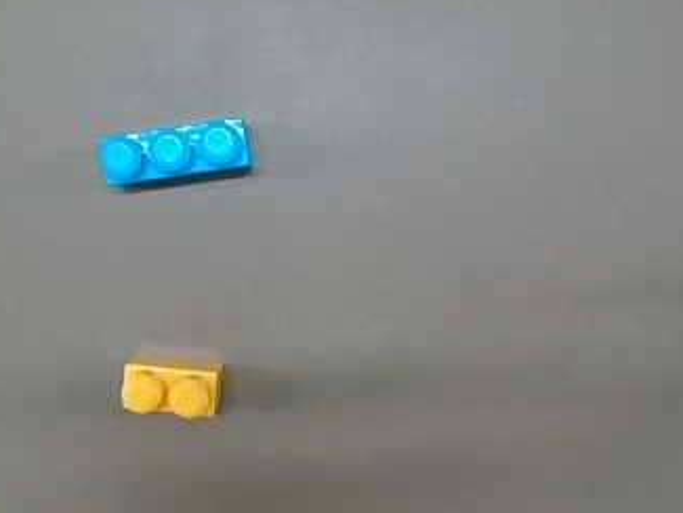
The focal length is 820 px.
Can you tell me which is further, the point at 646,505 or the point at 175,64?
the point at 646,505

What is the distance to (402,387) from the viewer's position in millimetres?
585

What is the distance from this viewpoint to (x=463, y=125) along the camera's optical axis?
0.575 m

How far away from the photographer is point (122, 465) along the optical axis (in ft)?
1.901

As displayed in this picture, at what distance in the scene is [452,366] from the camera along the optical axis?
0.586 metres

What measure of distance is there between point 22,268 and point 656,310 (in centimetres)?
45.3

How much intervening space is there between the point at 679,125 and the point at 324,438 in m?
0.333

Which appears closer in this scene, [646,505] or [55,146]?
[55,146]

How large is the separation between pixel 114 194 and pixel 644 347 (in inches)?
15.47

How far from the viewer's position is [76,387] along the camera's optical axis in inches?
22.62

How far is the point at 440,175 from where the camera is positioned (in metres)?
0.576

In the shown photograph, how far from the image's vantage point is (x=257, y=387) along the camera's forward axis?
1.904ft

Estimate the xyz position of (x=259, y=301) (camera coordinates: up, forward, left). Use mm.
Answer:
(-33, 577, 58)

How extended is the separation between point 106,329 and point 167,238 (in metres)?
0.078

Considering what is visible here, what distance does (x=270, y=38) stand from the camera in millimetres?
564

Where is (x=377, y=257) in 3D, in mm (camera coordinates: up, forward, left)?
(-2, 578, -25)

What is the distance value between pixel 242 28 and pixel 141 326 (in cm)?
21.8

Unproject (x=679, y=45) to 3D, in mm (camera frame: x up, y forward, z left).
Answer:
(144, 577, -232)

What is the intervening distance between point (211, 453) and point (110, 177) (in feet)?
0.686

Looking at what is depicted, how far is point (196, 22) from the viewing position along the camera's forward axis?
1.840 ft
